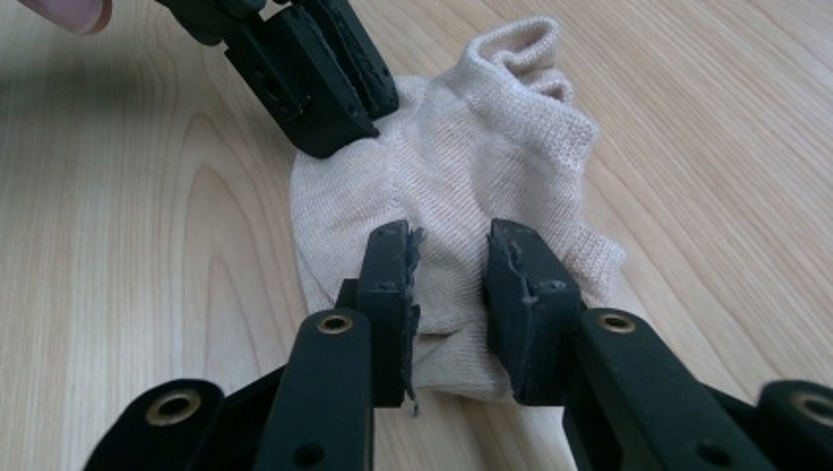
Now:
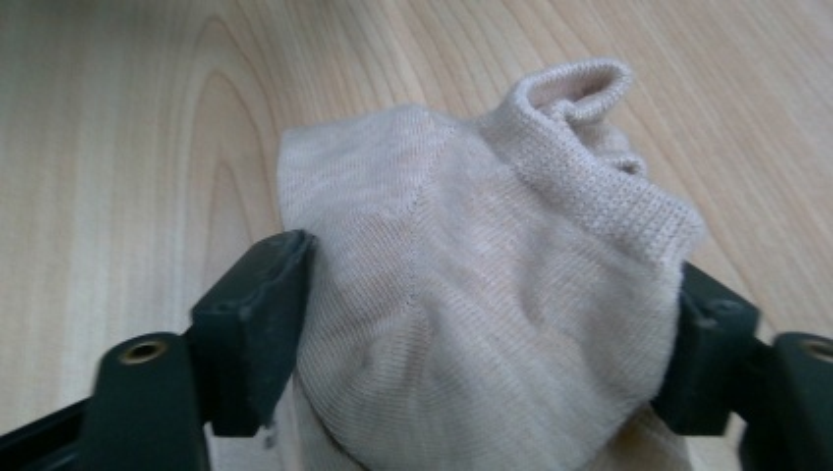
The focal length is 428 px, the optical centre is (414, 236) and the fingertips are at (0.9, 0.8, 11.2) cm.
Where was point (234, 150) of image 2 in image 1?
[227, 242]
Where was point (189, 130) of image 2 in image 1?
[182, 226]
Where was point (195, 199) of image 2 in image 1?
[191, 296]
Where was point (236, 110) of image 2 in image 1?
[226, 202]
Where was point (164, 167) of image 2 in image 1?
[158, 266]
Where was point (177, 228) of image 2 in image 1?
[174, 327]
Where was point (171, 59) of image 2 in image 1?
[160, 158]
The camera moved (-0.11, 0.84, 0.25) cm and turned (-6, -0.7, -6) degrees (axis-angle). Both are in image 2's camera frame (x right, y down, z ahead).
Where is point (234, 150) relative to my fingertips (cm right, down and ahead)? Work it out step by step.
Match in image 1: (227, 242)
Lens distortion: small
With the camera's turn undone = (227, 242) rotated by (6, 0.7, 6) degrees = (235, 178)
Shift in y = 178 − 150 = 28 px
Pixels from centre = 178 − 236 = -58 px
Depth = (focal length × move down − pixels from centre × move ahead) / shift = (428 × 0.84 − (-58) × 0.25) / 28 = (359.52 − (-14.5)) / 28 = 374.02 / 28 = 13.4 cm
Right of the camera = (x − centre x) × depth / focal length = (234 − 414) × 13.4 / 428 = -5.6 cm
Down from the camera = (y − centre y) × depth / focal length = (150 − 236) × 13.4 / 428 = -2.7 cm
From the fingertips = (right, down, depth) − fingertips = (-5.6, -2.7, 13.4) − (0.9, 0.8, 11.2) = (-6.5, -3.5, 2.2) cm
Is that point where the fingertips would close? no
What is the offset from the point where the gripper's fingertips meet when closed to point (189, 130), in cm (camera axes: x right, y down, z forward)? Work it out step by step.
Match in image 1: (182, 226)
Lens distortion: small
With the camera's turn undone = (182, 226) rotated by (6, 0.7, 6) degrees = (191, 157)
Shift in y = 157 − 130 = 27 px
Pixels from centre = 157 − 236 = -79 px
Depth = (focal length × move down − pixels from centre × move ahead) / shift = (428 × 0.84 − (-79) × 0.25) / 27 = (359.52 − (-19.75)) / 27 = 379.27 / 27 = 14.0 cm
Right of the camera = (x − centre x) × depth / focal length = (189 − 414) × 14.0 / 428 = -7.4 cm
Down from the camera = (y − centre y) × depth / focal length = (130 − 236) × 14.0 / 428 = -3.5 cm
From the fingertips = (right, down, depth) − fingertips = (-7.4, -3.5, 14.0) − (0.9, 0.8, 11.2) = (-8.3, -4.3, 2.8) cm
Is that point where the fingertips would close? no
